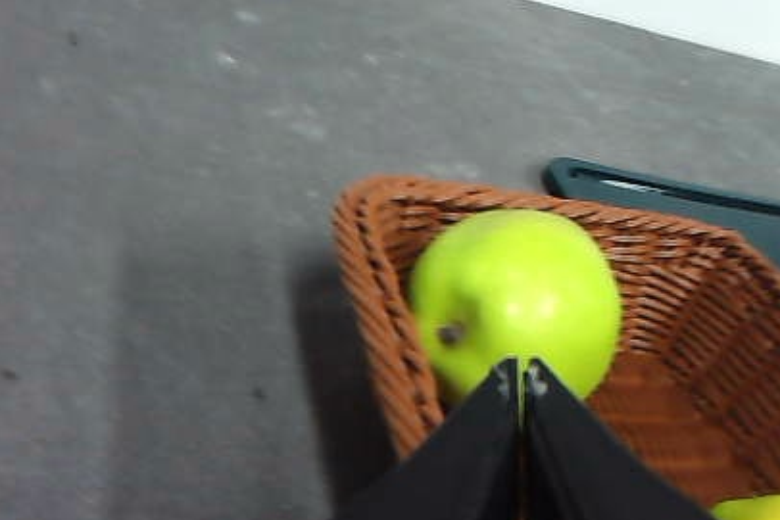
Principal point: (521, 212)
Along the camera's axes (x right, y down, z forward), how many cm is the green apple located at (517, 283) from the gripper's fingertips in x, in y, and in z? Make each value positive if it lies on that axis's positive side of the fingertips.
Answer:
(-0.1, -0.6, 13.0)
